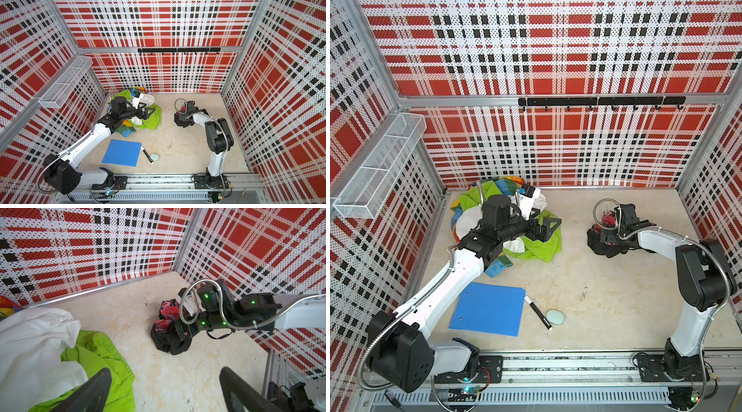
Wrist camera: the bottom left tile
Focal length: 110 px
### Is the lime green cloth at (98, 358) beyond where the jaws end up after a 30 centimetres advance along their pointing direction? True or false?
False.

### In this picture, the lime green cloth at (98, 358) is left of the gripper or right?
Left.

